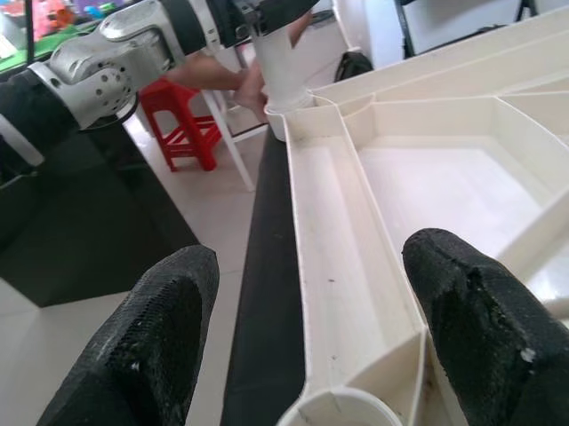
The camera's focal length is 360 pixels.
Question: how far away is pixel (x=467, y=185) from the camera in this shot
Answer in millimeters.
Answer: 257 mm

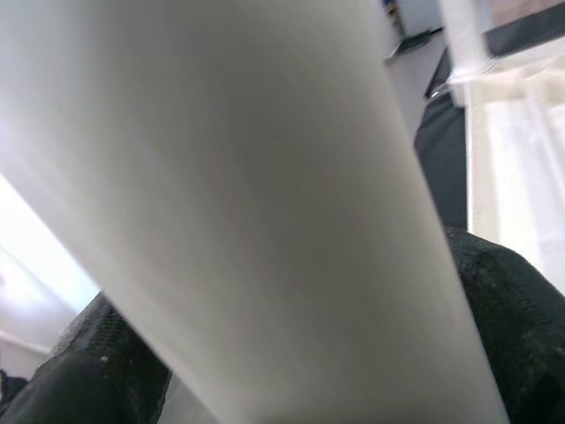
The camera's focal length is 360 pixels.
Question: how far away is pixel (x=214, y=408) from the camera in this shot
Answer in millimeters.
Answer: 71 mm

